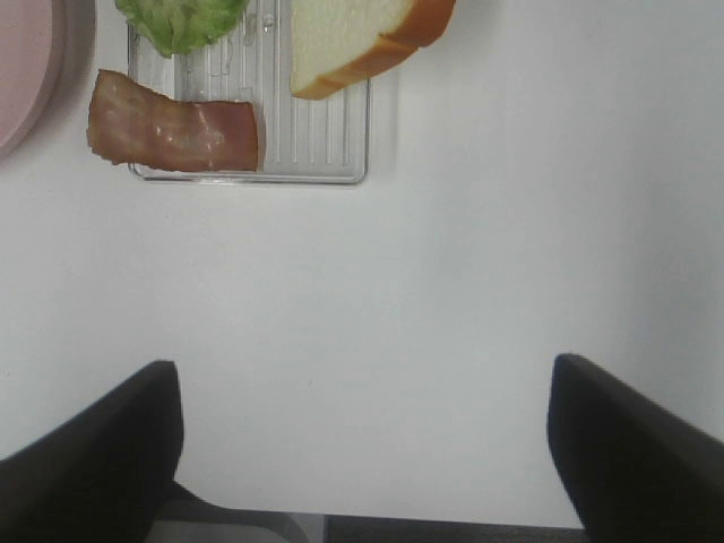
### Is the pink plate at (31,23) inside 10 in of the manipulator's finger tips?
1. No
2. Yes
1.

